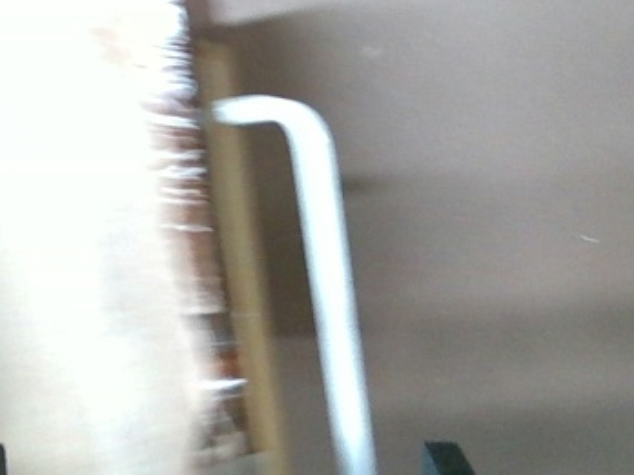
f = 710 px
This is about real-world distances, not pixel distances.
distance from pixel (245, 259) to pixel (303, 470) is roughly 0.203 m
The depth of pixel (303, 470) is 0.399 m.
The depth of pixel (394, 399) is 0.388 m.
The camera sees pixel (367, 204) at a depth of 0.376 m.
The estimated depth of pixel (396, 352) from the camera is 0.384 m.
